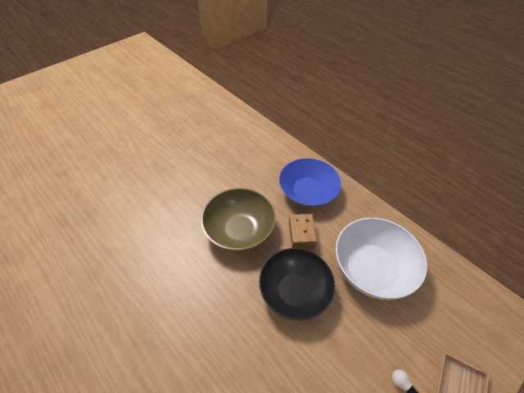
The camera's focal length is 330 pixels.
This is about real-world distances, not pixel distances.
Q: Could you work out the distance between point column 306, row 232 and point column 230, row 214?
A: 6.2 inches.
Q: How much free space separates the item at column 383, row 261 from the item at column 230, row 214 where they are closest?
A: 4.5 inches.
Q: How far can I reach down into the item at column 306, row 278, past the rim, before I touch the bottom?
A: 1.4 inches.
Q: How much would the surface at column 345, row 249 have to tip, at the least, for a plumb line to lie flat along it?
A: 41 degrees.
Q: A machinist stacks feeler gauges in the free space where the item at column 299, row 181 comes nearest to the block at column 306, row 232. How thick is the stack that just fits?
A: 0.7 inches.
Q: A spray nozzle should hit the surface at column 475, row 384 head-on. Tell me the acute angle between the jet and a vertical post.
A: 0 degrees.
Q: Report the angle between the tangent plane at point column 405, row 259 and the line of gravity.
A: 42 degrees.
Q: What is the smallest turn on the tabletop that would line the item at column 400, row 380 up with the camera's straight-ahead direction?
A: 38 degrees.
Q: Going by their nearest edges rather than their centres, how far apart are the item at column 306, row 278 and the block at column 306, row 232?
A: 0.7 inches.
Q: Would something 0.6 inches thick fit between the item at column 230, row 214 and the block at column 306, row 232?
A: Yes.
